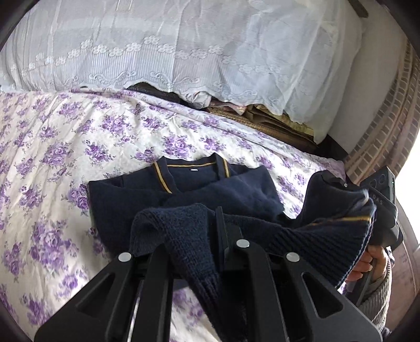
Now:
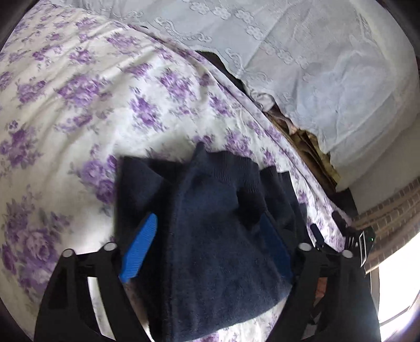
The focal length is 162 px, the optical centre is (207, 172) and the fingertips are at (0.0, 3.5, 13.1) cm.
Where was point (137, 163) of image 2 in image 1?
[98, 183]
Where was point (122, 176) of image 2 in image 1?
[90, 192]
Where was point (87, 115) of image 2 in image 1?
[63, 168]
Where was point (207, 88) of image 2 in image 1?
[140, 115]
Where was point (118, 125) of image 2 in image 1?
[81, 166]
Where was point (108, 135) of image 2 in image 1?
[77, 174]
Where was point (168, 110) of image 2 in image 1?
[113, 144]
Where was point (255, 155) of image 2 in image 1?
[196, 146]
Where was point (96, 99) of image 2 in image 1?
[66, 157]
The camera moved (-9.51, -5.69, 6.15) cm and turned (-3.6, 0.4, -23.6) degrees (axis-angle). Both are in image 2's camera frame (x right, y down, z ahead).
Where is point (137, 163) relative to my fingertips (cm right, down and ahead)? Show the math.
Same point in image 1: (98, 183)
Lens distortion: too large to triangulate
Depth ~ 13.5 cm
Right of the camera ~ -6.2 cm
Down from the camera ~ -0.8 cm
From the fingertips = (right, down, depth) - fingertips = (-6.2, -0.8, 13.5) - (0.0, 3.5, 13.1) = (-6.2, -4.3, 0.4) cm
Between the fingers? no
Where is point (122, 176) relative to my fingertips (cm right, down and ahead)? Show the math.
Same point in image 1: (90, 192)
Lens distortion: too large to triangulate
Depth ~ 12.6 cm
Right of the camera ~ -7.3 cm
Down from the camera ~ 0.4 cm
From the fingertips = (right, down, depth) - fingertips = (-7.3, 0.4, 12.6) - (0.0, 3.5, 13.1) = (-7.3, -3.1, -0.5) cm
Between the fingers? no
